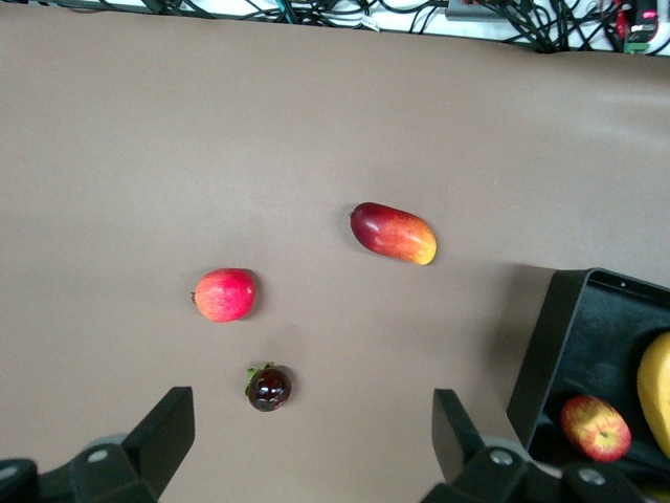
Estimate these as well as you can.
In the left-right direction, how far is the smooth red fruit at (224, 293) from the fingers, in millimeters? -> 139 millimeters left
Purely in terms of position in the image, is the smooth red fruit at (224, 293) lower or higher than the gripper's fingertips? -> higher
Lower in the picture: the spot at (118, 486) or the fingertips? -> the spot at (118, 486)
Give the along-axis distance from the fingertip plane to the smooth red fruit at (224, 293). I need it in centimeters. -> 36.6 centimeters
